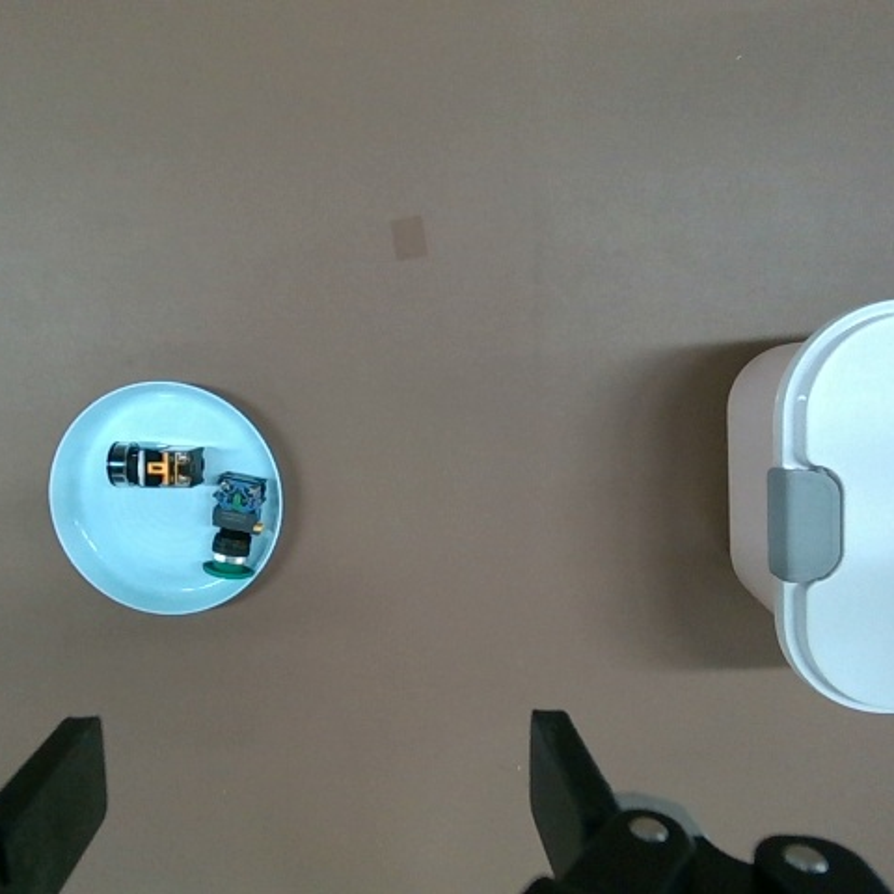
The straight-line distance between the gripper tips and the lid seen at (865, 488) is 14.5 inches.
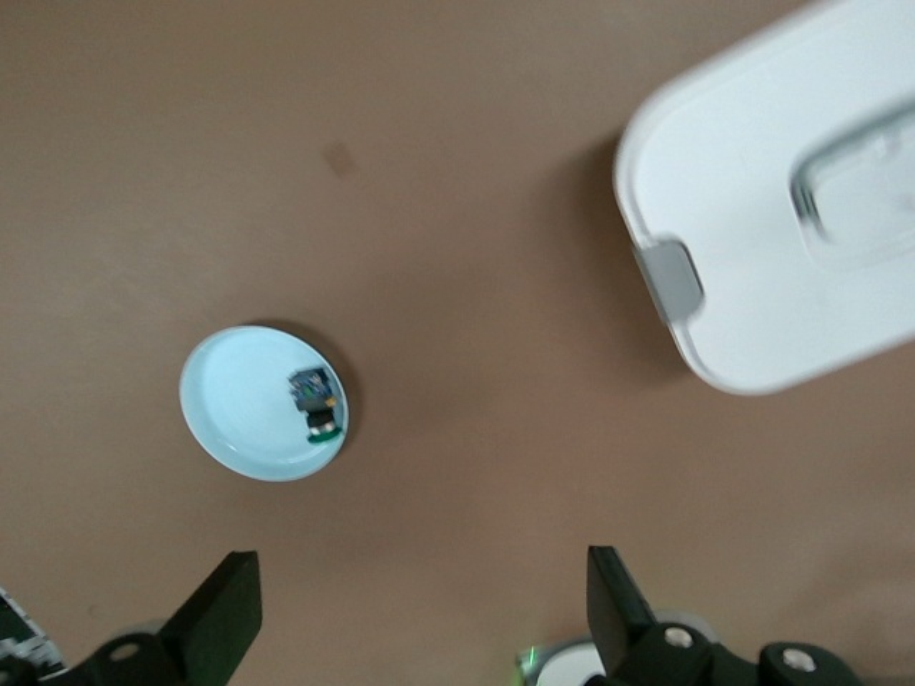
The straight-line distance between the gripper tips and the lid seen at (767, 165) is 13.8 inches.
